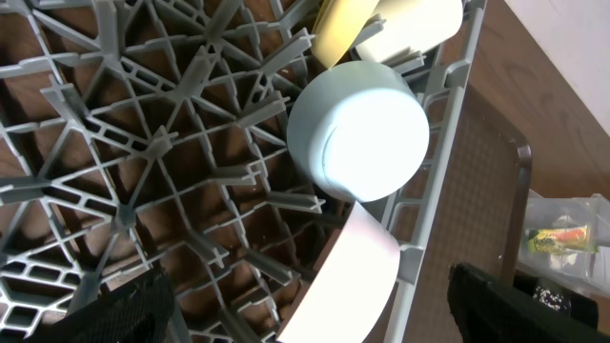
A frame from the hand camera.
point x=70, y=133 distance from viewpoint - 212 mm
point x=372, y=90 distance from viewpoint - 219 mm
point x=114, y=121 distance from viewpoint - 227 mm
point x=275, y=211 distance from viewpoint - 289 mm
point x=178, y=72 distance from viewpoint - 248 mm
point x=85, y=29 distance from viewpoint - 223 mm
